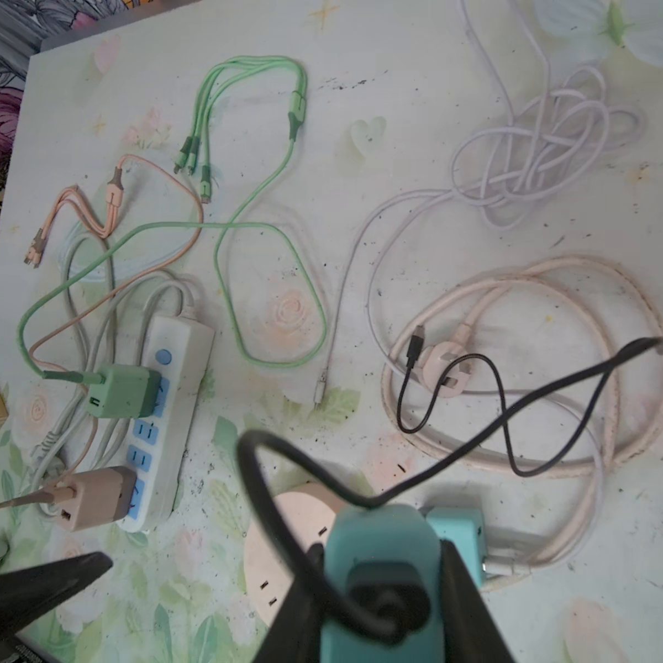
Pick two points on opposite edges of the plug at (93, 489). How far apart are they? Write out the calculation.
Actual size ≈ 4.4 cm
Opposite edges: (90, 471), (100, 524)
Size in the image = √((100 − 90)² + (524 − 471)²) = 54 px
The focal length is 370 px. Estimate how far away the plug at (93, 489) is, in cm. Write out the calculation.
Distance = focal length × actual size / size in the image = 370 × 4.4 / 54 = 30.1 cm
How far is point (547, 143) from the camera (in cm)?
26.2
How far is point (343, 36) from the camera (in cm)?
34.0
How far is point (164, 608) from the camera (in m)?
0.354
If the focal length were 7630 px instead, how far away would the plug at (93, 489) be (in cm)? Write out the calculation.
Distance = focal length × actual size / size in the image = 7630 × 4.4 / 54 = 621.7 cm
